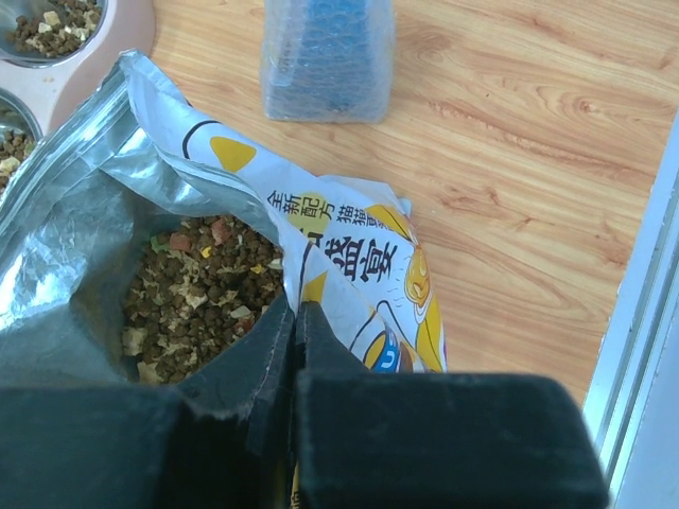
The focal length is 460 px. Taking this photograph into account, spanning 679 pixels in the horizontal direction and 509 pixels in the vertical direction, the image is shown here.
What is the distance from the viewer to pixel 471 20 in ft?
1.454

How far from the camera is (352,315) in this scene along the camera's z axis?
6.59 inches

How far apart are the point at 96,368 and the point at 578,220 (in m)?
0.419

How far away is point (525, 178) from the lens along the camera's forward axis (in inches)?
17.24

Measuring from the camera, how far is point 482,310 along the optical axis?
0.430m

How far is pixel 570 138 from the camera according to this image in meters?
0.442

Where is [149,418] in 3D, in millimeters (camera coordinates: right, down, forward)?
(-14, 12, 34)

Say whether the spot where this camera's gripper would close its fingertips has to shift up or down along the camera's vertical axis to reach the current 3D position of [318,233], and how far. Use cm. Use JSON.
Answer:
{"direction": "up", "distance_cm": 2.6}

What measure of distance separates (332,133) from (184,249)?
215 mm

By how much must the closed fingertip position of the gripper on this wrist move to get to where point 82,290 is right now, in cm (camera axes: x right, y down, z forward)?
(-11.8, 0.1, 7.7)

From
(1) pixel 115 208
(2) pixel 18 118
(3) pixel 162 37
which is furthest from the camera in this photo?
(3) pixel 162 37

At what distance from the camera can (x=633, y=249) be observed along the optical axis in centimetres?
44.1

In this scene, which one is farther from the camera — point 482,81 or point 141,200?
point 482,81

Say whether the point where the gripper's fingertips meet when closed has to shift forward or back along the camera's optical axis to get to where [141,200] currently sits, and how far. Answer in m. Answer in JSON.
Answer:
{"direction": "forward", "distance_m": 0.086}

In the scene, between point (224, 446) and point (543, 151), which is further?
point (543, 151)

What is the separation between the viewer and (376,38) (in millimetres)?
303

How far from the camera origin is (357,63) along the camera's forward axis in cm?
32.1

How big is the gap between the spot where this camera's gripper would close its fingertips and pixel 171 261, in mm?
151

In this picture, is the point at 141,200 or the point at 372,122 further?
the point at 372,122

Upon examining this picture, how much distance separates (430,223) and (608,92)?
21.4 cm

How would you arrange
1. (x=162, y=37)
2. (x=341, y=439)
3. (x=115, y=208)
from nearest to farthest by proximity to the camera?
(x=341, y=439) → (x=115, y=208) → (x=162, y=37)

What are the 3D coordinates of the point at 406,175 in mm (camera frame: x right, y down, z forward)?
(63, -74, 433)

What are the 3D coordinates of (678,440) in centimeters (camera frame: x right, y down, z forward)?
(31.6, 17.4, 43.9)

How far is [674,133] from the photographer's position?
1.489ft

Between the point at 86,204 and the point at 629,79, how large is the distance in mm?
486

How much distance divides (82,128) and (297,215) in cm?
9.5

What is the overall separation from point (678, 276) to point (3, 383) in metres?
0.582
